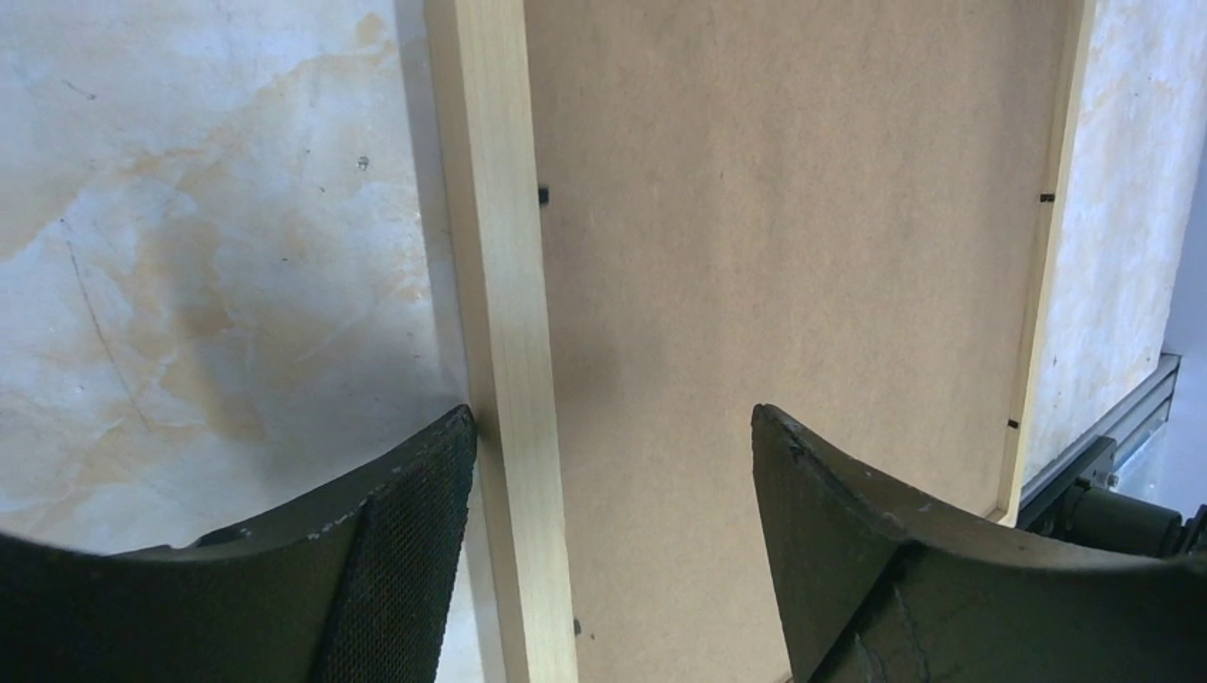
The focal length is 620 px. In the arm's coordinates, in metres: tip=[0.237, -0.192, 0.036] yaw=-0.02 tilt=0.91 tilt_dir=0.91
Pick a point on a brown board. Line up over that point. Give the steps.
Brown board: at (793, 145)
Spot straight below the gripper: (571, 403)
Offset right in the image ≈ 0.083 m
Offset up in the image ≈ 0.073 m
Image right, in the arm's axes = (cos(yaw), sin(yaw)) = (cos(-0.02), sin(-0.02)) = (1.000, -0.020)
Image up, in the arm's axes = (-sin(yaw), cos(yaw)) = (0.020, 1.000)
Move = offset right * image right + offset up * image up = 0.083 * (1.000, -0.020) + 0.073 * (0.020, 1.000) = (0.084, 0.071) m
Target = tip + move = (0.237, -0.192) + (0.084, 0.071) = (0.321, -0.121) m
Length of the move = sqrt(0.084^2 + 0.071^2) = 0.110 m
Lined up before moving (within 0.02 m)? 0.110 >= 0.02, so no
